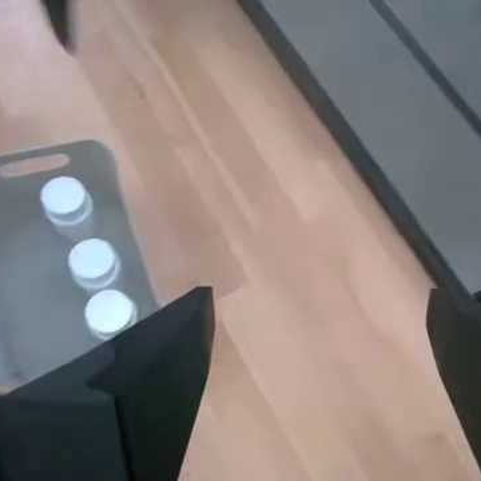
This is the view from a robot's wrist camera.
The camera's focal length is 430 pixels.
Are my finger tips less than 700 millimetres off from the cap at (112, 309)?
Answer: yes
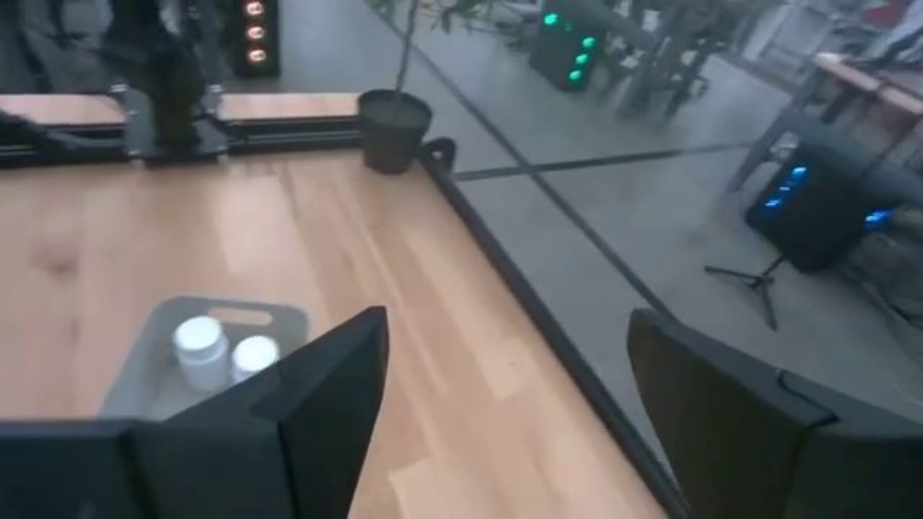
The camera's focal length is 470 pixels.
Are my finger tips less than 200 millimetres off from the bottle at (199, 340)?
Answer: no
